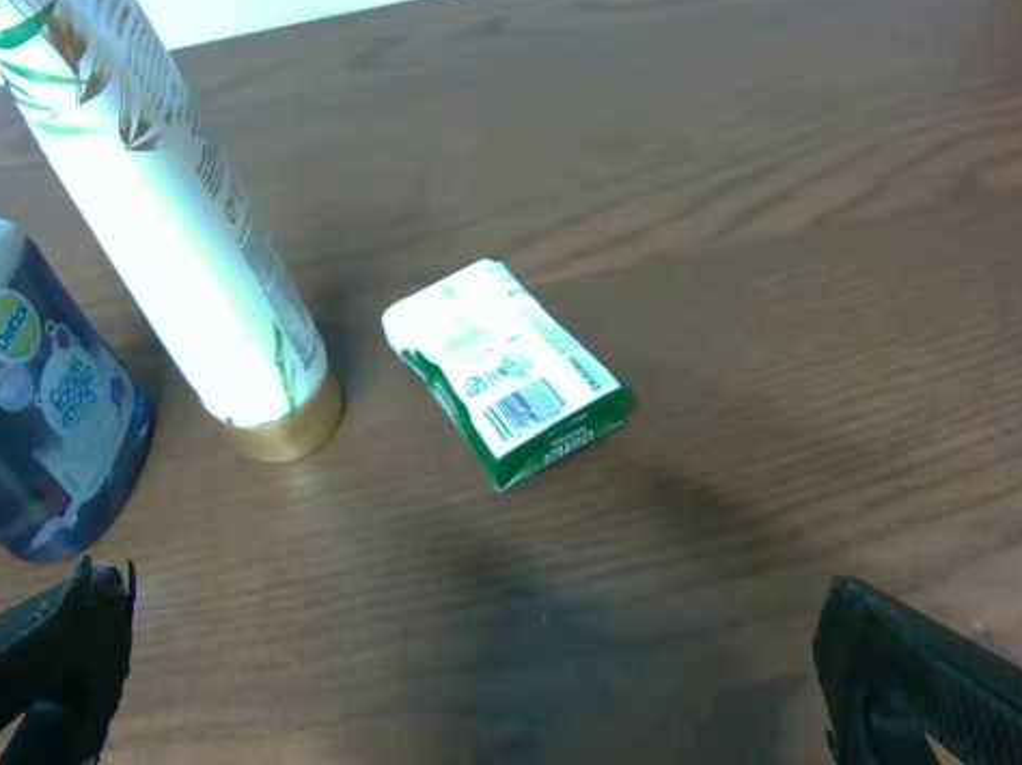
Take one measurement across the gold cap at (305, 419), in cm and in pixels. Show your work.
Actual span ≈ 4.1 cm
Opposite edges: (244, 454), (340, 400)
Span in the image = √((340 − 244)² + (454 − 400)²) = 110 px
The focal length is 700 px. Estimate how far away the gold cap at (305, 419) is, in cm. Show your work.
Depth = focal length × actual span ÷ span in the image = 700 × 4.1 ÷ 110 = 26.1 cm
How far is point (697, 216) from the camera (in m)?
0.331
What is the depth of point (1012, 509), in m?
0.218
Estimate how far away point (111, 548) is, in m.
0.253
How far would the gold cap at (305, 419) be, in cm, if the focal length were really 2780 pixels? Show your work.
Depth = focal length × actual span ÷ span in the image = 2780 × 4.1 ÷ 110 = 103.6 cm
